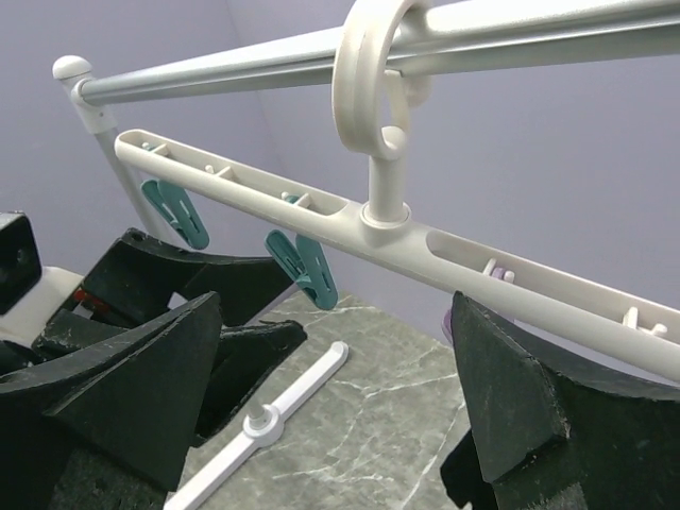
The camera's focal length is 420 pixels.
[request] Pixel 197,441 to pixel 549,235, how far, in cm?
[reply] 40.6 cm
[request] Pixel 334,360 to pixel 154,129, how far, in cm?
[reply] 47.9 cm
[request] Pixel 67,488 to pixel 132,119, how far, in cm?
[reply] 67.8 cm
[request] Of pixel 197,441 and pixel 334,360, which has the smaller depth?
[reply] pixel 197,441
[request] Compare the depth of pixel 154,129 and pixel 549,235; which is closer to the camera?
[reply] pixel 549,235
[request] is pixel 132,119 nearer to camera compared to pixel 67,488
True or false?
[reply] false
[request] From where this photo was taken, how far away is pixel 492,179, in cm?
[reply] 48.2 cm
